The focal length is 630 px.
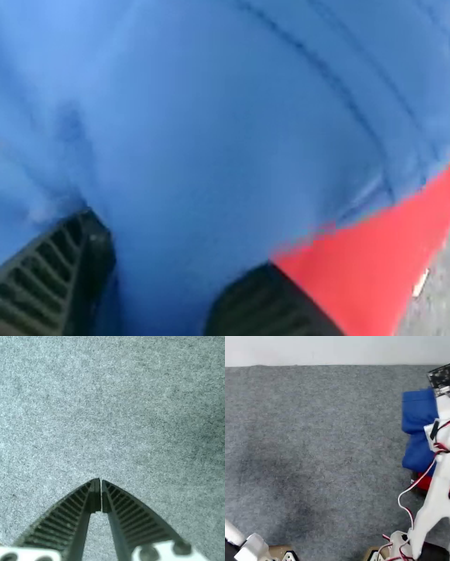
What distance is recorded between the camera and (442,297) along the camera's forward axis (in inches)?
14.77

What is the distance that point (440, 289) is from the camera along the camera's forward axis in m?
0.376

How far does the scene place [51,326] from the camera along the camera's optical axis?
9.7 centimetres

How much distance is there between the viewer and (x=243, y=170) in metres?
0.105

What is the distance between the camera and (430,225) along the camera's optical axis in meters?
0.258

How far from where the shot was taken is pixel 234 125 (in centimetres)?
10.4

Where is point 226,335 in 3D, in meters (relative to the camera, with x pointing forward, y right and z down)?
(0.098, 0.000, 0.025)

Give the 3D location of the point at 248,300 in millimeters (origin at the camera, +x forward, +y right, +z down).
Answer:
(105, 4, 21)

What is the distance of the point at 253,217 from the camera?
0.106 m

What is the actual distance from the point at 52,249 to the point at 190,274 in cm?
2.5

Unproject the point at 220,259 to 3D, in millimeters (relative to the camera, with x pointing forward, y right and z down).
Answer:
(108, -1, 15)

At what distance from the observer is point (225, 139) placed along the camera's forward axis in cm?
10.4

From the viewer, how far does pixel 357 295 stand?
0.255m
